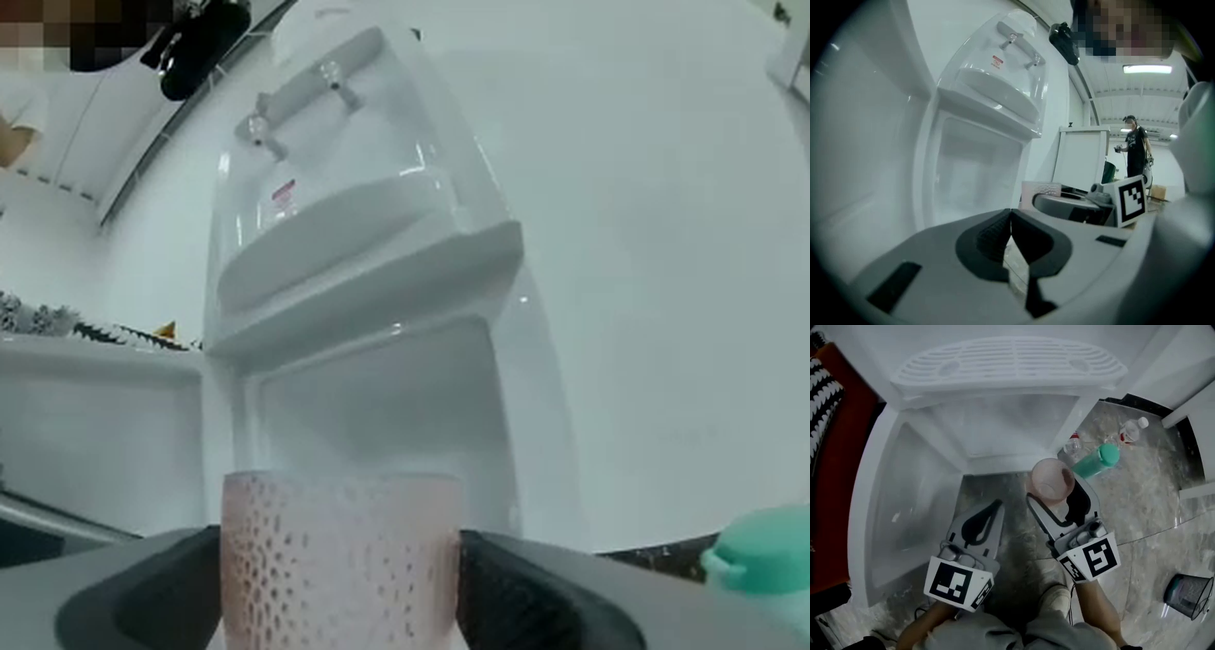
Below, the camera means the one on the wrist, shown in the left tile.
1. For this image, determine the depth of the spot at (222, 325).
approximately 260 millimeters
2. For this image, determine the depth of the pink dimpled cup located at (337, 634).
approximately 49 millimeters
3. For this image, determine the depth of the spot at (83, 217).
approximately 1966 millimeters
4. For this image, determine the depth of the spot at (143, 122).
approximately 1714 millimeters
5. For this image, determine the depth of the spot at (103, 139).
approximately 1658 millimeters
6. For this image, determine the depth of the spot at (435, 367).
approximately 368 millimeters
